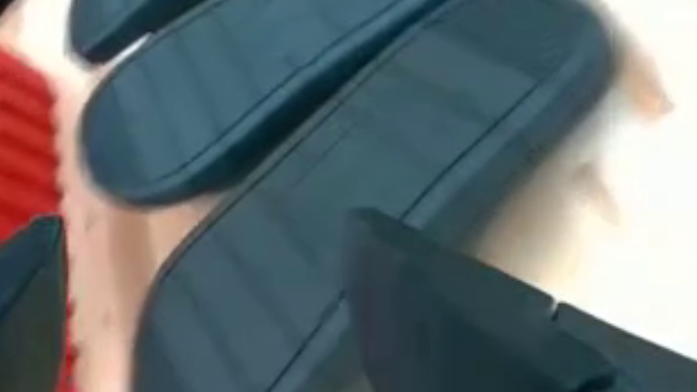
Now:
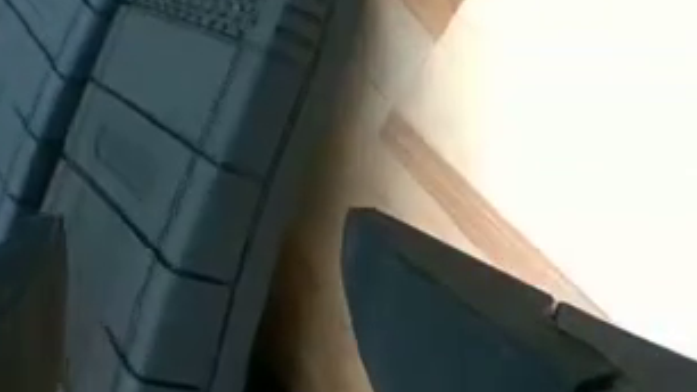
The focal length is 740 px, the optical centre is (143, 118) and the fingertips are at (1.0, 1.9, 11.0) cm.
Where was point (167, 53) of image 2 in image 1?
[423, 105]
